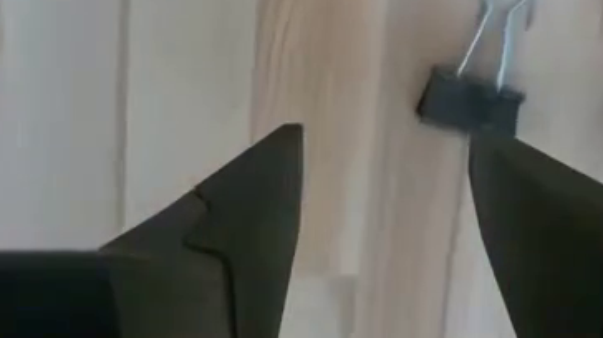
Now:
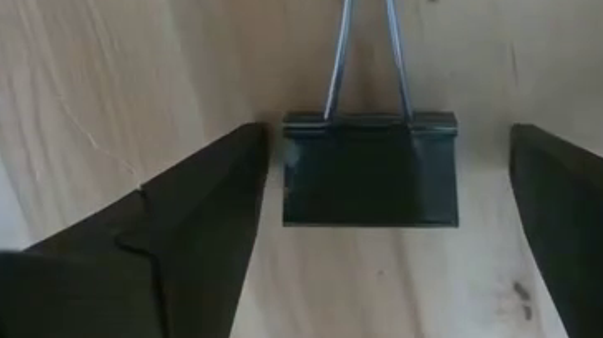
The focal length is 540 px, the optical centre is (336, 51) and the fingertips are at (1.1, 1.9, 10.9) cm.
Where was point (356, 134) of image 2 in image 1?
[469, 86]
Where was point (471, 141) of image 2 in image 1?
[527, 111]
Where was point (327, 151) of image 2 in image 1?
[457, 86]
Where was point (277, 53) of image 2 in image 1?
[439, 32]
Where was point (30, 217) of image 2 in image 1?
[256, 92]
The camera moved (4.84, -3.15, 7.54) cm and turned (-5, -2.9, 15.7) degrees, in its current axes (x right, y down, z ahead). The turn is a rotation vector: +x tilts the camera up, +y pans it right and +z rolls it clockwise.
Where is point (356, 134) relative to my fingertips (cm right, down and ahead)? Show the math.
Same point in image 1: (469, 86)
Lens distortion: small
With the camera's turn undone = (469, 86) rotated by (5, 2.9, -15.7) degrees = (496, -2)
Disparity in x = 496 - 356 = 140 px
Pixels from centre = 496 - 336 = 160 px
Depth = (focal length * move right - pixels from centre * move ahead) / disparity = (540 * 4.84 - 160 * 7.54) / 140 = (2613.6 - 1206.4) / 140 = 1407.2 / 140 = 10.1 cm
Right of the camera = (x - centre x) * depth / focal length = (356 - 336) * 10.1 / 540 = 0.4 cm
Down from the camera = (y - centre y) * depth / focal length = (134 - 51) * 10.1 / 540 = 1.6 cm
From the fingertips = (right, down, depth) - fingertips = (0.4, 1.6, 10.1) - (1.1, 1.9, 10.9) = (-0.7, -0.3, -0.8) cm
Would closing now pinch that exact spot? yes
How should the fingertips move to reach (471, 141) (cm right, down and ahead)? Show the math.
Same point in image 1: (527, 111)
Lens distortion: small
With the camera's turn undone = (527, 111) rotated by (5, 2.9, -15.7) degrees = (561, 6)
Disparity in y = 6 - 141 = -135 px
Pixels from centre = 6 - 51 = -45 px
Depth = (focal length * move down - pixels from centre * move ahead) / disparity = (540 * (-3.15) - (-45) * 7.54) / (-135) = (-1701 - (-339.3)) / (-135) = -1361.7 / (-135) = 10.1 cm
Right of the camera = (x - centre x) * depth / focal length = (471 - 336) * 10.1 / 540 = 2.5 cm
Down from the camera = (y - centre y) * depth / focal length = (141 - 51) * 10.1 / 540 = 1.7 cm
From the fingertips = (right, down, depth) - fingertips = (2.5, 1.7, 10.1) - (1.1, 1.9, 10.9) = (1.4, -0.2, -0.8) cm
Would closing now pinch that exact spot? yes
